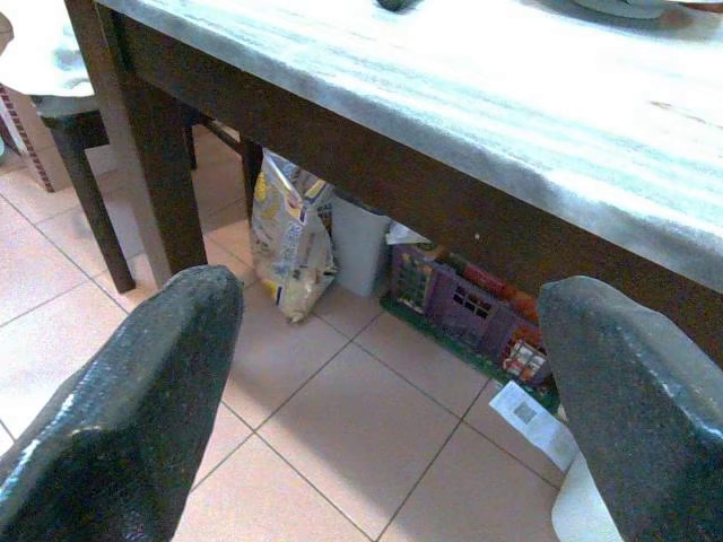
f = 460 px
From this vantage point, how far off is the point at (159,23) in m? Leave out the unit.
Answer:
0.31
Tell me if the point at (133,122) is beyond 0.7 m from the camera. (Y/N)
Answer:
N
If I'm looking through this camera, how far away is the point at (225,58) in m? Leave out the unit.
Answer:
0.29
